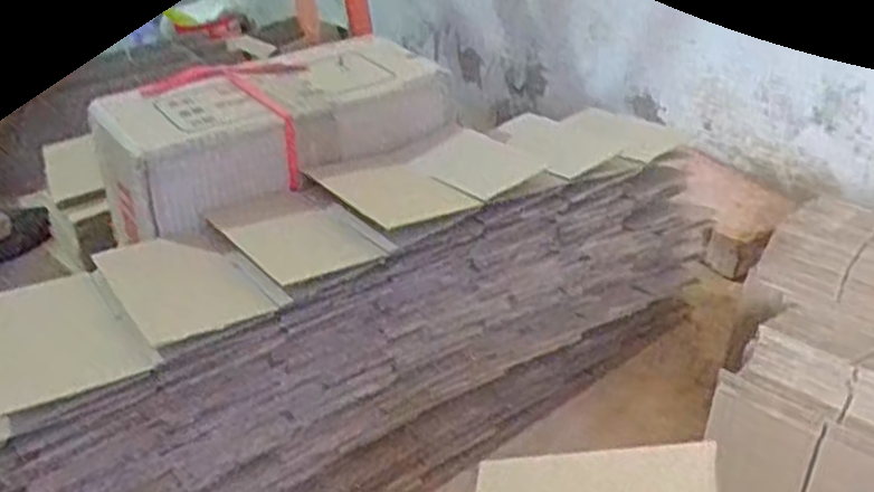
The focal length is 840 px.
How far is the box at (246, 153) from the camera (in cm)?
69.7
